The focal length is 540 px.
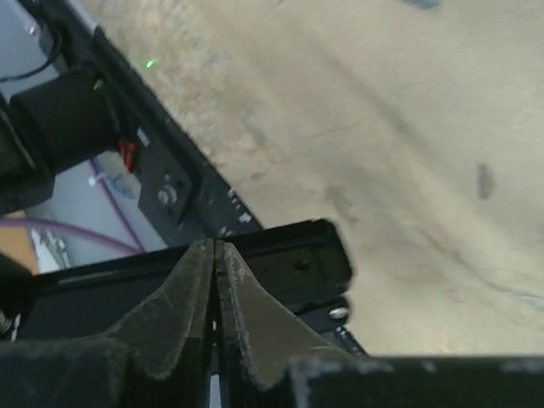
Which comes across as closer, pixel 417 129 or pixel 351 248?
pixel 417 129

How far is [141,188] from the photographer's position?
0.418 m

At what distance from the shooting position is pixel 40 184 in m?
0.332

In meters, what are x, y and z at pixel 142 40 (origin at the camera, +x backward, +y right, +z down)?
(-0.327, -0.081, -0.102)

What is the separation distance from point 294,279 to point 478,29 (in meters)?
0.100

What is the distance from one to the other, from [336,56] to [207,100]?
106mm

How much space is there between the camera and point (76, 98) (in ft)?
1.145

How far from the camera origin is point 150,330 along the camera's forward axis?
8.3 cm

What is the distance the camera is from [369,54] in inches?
8.09

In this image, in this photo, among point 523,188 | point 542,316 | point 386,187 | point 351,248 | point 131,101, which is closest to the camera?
point 523,188

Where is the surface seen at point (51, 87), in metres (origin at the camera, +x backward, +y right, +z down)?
(-0.346, -0.148, -0.078)

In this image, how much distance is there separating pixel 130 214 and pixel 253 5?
28.0 centimetres

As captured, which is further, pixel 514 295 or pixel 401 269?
pixel 401 269

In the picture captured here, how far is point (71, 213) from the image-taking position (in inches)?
24.47

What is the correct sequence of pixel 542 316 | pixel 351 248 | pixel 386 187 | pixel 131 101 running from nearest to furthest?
pixel 542 316
pixel 386 187
pixel 351 248
pixel 131 101

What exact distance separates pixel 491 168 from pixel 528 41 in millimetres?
46

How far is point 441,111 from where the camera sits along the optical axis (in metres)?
0.195

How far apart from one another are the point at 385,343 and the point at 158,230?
0.215 meters

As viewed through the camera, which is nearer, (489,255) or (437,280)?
(489,255)

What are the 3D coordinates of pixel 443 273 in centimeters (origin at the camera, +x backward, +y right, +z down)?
(-23.3, 7.0, 2.8)

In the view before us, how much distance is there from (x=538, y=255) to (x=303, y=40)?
0.395ft

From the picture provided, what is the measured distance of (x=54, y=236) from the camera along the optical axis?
0.720m

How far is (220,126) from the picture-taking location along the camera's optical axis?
0.307 meters
